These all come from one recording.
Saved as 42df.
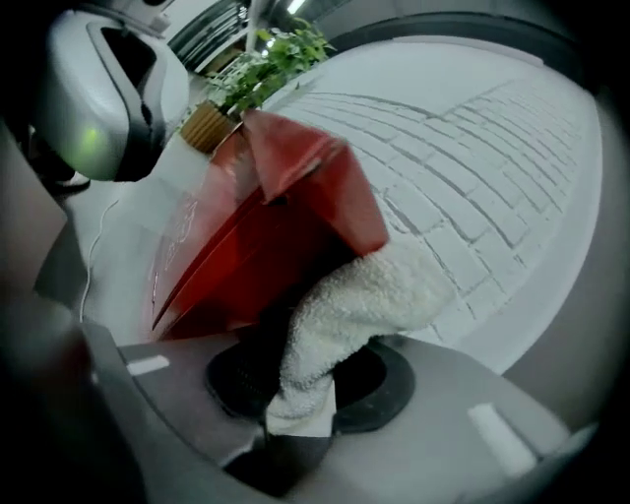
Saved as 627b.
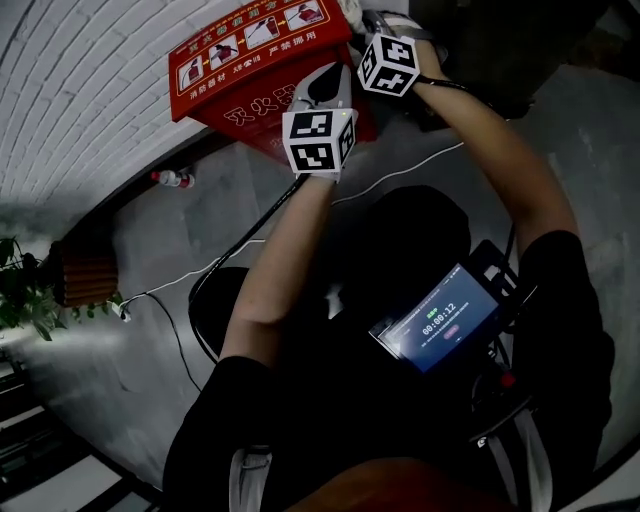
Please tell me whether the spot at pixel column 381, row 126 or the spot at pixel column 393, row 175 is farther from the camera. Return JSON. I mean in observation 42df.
{"answer": "spot at pixel column 381, row 126"}
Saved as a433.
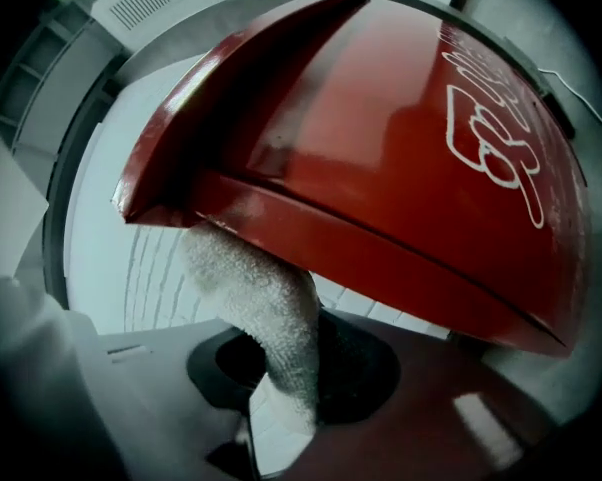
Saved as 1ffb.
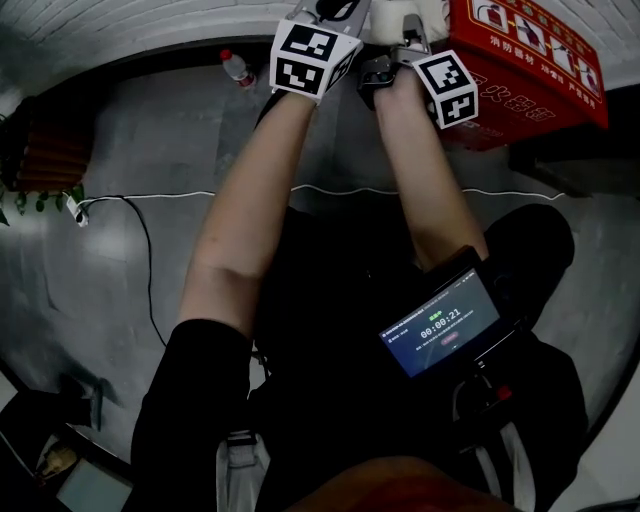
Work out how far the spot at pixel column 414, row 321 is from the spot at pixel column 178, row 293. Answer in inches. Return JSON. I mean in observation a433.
{"answer_in": 20.9}
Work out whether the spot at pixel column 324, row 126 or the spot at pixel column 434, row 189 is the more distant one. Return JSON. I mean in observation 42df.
{"answer": "spot at pixel column 324, row 126"}
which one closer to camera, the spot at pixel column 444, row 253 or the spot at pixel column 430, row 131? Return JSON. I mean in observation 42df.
{"answer": "spot at pixel column 444, row 253"}
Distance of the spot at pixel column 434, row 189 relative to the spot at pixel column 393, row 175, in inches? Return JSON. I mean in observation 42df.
{"answer_in": 3.6}
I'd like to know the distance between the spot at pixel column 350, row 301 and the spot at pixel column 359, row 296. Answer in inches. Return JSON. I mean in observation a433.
{"answer_in": 0.7}
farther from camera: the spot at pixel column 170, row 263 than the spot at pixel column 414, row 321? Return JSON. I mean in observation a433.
{"answer": true}
